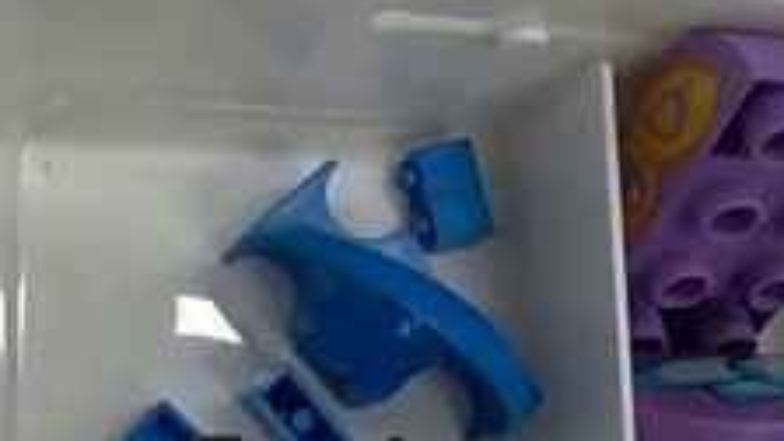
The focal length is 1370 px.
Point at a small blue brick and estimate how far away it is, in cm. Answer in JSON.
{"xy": [439, 176], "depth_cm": 21.3}
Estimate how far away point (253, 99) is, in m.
0.199
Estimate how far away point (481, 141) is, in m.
0.217
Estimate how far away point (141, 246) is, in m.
0.207
